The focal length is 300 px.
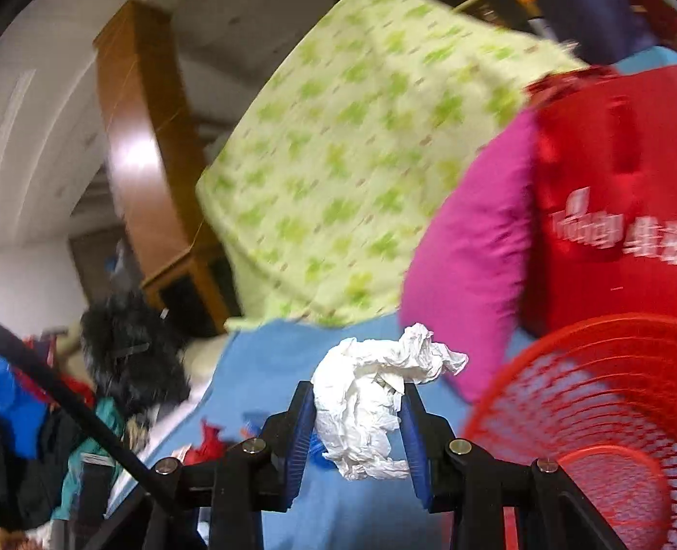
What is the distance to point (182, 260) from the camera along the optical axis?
1.109 metres

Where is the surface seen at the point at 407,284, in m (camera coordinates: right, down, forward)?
(0.125, 0.016, 0.529)

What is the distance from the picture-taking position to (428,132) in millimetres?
711

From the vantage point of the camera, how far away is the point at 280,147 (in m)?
1.118

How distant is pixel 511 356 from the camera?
377 millimetres

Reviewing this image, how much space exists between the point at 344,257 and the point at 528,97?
79.1 cm

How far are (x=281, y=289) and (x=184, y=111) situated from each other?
3.702 ft

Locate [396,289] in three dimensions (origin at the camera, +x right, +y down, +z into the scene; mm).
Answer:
(181, 45, 918)

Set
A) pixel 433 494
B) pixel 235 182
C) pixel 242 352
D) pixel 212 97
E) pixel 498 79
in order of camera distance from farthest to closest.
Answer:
pixel 212 97 > pixel 235 182 > pixel 242 352 > pixel 498 79 > pixel 433 494

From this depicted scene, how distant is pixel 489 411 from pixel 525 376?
41 mm

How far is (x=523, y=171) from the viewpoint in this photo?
0.290 m

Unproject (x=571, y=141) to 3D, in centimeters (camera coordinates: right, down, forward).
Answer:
(24.9, -15.8, 22.8)

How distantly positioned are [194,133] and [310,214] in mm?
872

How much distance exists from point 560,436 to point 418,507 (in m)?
0.151

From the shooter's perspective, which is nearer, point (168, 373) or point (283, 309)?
point (168, 373)

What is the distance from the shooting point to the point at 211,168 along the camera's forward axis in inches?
48.96

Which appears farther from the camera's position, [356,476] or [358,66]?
[358,66]

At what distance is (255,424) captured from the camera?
38.6 centimetres

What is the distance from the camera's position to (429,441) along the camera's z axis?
0.075 meters

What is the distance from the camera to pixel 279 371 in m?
0.693

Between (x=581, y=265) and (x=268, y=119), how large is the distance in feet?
4.007

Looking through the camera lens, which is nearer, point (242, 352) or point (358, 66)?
point (242, 352)

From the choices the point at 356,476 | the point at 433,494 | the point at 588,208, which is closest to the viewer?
the point at 433,494
